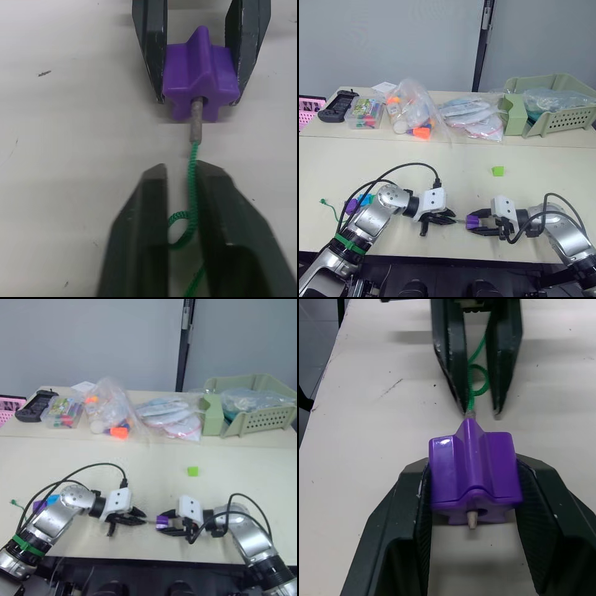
[INFO] measured distance point (285,189) to point (59,81) (centimeters): 12.1
[INFO] point (75,161) depth estimate (centimeters): 10.6
[INFO] depth to point (152,115) (centimeters): 11.6
[INFO] point (285,189)-to-point (104,90) depth gap (centimeters): 3.3
[INFO] point (198,132) depth estimate (centimeters): 9.7
[INFO] camera depth of point (59,81) (centimeters): 13.2
[INFO] camera depth of point (144,50) (centimeters): 10.4
